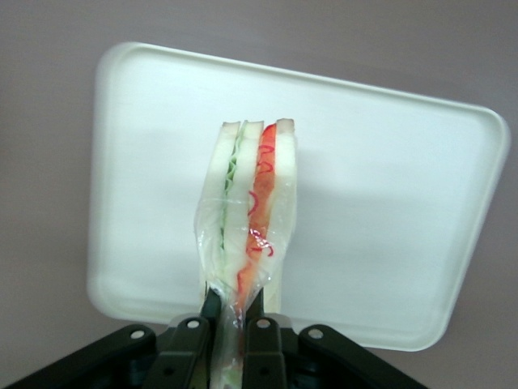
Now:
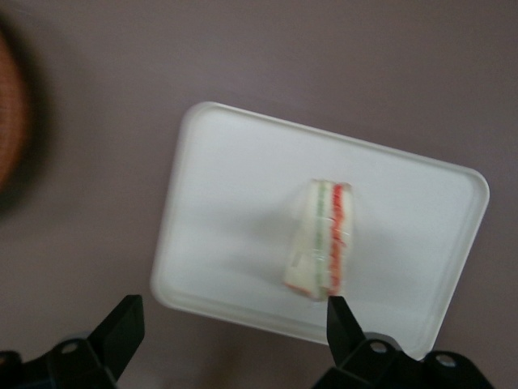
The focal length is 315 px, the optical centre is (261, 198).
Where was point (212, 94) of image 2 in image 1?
[134, 31]
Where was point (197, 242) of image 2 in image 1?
[142, 233]
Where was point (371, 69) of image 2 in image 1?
out of view
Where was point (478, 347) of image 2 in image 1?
[496, 324]
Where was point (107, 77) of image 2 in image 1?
out of view
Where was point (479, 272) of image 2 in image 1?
[495, 236]
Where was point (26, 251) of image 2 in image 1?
out of view
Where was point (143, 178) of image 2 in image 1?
[58, 156]
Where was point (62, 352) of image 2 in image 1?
on the gripper
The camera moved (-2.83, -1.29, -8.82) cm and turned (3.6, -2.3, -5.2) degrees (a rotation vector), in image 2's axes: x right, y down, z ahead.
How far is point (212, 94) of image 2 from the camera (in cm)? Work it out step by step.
Match in image 1: (134, 31)
Lens distortion: small
Corrected for the turn = (134, 31) rotated by (-3.6, 2.3, 5.2) degrees = (166, 48)
Shift in x = 166 - 212 = -46 px
Pixels from centre = 166 - 261 = -95 px
Depth = (focal length * move right - pixels from centre * move ahead) / shift = (315 * (-2.83) - (-95) * (-8.82)) / (-46) = (-891.45 - 837.9) / (-46) = -1729.35 / (-46) = 37.6 cm
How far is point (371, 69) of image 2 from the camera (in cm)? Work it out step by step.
Match in image 1: out of view, so can't triangulate
Estimated depth: about 36.2 cm
